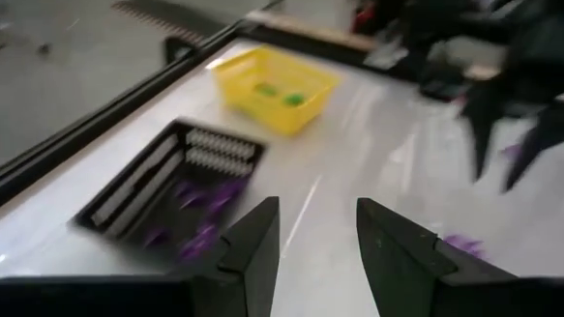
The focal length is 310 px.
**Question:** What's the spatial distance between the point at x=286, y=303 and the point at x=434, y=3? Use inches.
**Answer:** 20.7 in

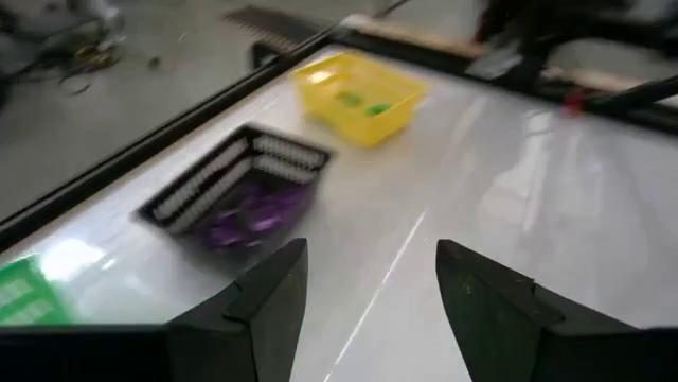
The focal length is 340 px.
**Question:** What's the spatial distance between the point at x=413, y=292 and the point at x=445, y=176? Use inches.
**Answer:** 6.5 in

